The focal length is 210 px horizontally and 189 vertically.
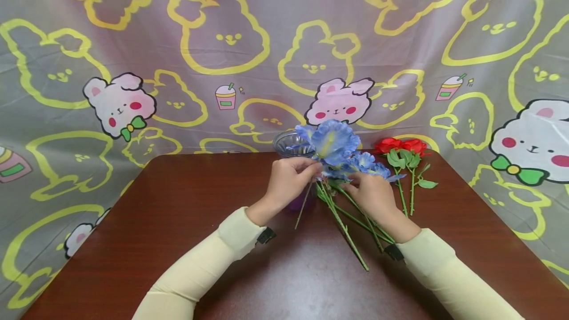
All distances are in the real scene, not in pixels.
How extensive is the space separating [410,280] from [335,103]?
1.602 ft

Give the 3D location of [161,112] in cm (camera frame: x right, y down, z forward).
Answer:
(-37.5, -16.0, 63.7)

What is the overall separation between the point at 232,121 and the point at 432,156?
2.174 ft

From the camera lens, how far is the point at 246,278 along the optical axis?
42.3cm

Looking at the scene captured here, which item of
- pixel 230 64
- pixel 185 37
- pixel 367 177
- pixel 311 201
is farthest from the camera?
pixel 311 201

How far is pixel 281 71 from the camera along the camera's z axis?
516 mm

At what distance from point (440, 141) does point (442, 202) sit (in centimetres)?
27.0

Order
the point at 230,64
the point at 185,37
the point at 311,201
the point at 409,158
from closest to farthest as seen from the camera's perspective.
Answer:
the point at 185,37 < the point at 230,64 < the point at 311,201 < the point at 409,158

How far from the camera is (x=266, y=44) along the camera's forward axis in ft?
1.54

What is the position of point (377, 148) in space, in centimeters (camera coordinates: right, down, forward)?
(31.1, -4.5, 70.4)

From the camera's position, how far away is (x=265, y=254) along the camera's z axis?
45.8 centimetres

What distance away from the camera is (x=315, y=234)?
498 mm

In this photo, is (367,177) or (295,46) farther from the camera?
(295,46)

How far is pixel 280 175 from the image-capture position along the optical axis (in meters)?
0.35

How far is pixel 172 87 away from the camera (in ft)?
1.85

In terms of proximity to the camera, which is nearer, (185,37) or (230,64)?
(185,37)

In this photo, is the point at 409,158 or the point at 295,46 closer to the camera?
the point at 295,46

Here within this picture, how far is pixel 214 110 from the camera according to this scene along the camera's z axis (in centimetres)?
60.0

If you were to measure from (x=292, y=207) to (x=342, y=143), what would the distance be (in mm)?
274

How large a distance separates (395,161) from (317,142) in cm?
40.4

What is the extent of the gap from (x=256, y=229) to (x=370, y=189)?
22.4cm

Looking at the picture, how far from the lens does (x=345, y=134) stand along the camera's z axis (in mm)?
346

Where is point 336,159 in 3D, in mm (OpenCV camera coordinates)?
(129, -1, 525)
